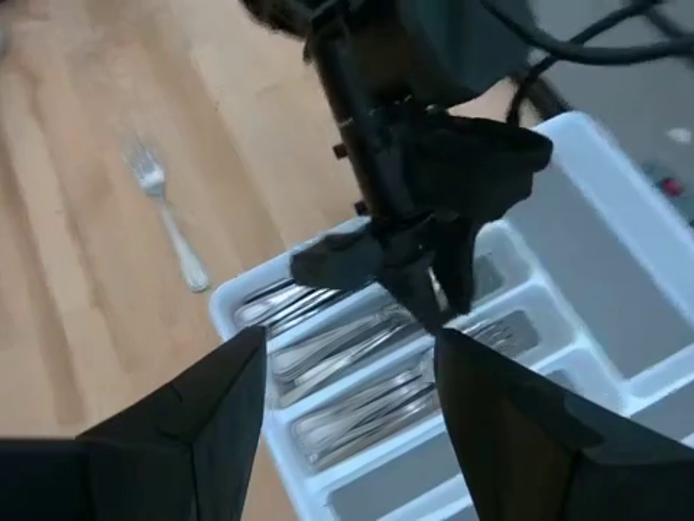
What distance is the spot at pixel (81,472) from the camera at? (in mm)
33 mm
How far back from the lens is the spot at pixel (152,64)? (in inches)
21.3 in
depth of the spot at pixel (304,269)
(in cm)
26.9 cm
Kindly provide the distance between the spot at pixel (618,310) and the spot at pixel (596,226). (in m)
0.081 m
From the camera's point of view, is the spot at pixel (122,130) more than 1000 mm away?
no
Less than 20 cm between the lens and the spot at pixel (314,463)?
no
